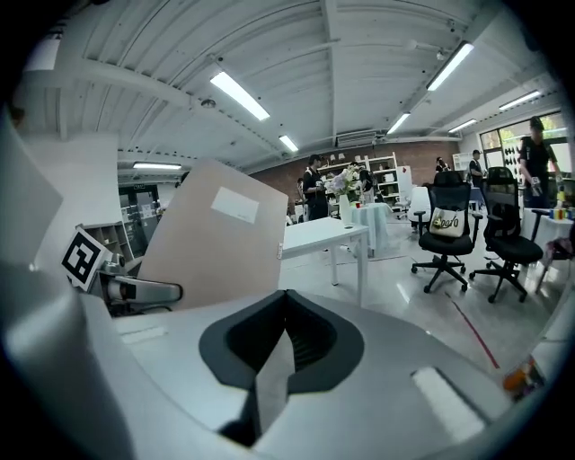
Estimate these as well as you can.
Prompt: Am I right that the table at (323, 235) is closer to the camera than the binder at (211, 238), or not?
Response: No

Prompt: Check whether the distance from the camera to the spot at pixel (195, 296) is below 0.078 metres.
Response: No

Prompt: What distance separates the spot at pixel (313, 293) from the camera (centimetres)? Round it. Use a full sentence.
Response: The distance between the lens and the spot at pixel (313, 293) is 138 centimetres.

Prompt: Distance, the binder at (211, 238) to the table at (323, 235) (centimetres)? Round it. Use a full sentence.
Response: A string stretched from the binder at (211, 238) to the table at (323, 235) would measure 67 centimetres.

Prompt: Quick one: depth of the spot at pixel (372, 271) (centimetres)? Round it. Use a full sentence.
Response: The estimated depth of the spot at pixel (372, 271) from the camera is 147 centimetres.

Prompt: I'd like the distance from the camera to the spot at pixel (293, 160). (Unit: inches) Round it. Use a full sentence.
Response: From where the picture was taken, the spot at pixel (293, 160) is about 206 inches away.

